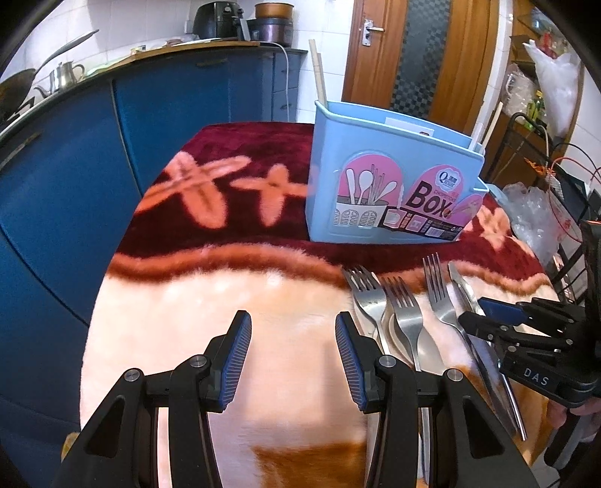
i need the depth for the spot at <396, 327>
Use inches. 5.9 in
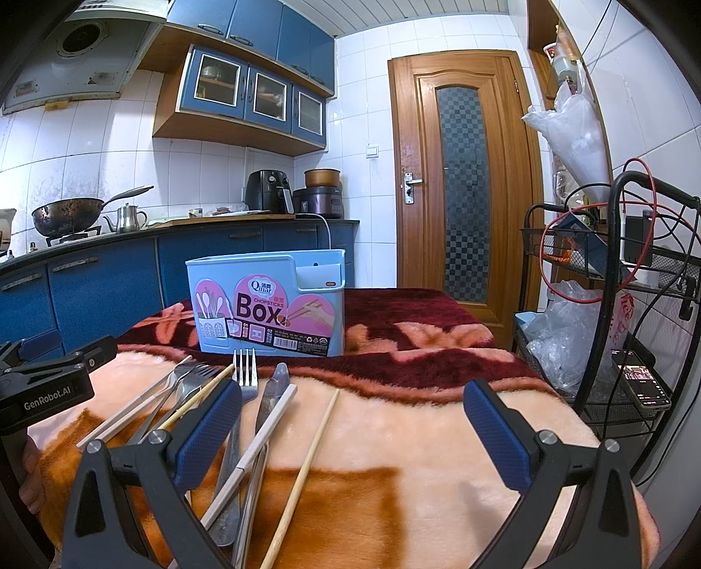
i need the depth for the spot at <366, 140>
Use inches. 58.9 in
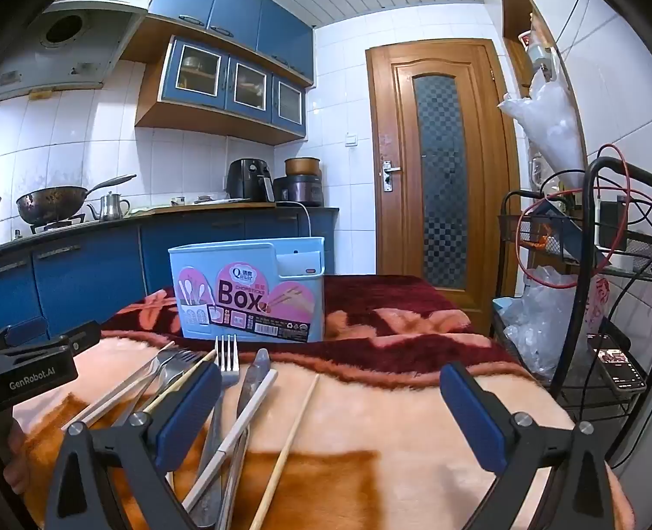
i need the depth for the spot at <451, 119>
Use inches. 48.1 in
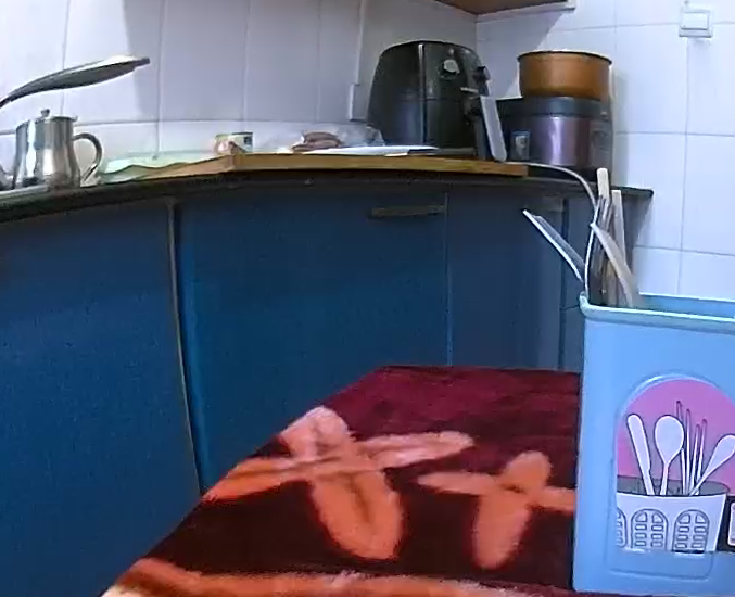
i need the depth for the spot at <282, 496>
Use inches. 13.6 in
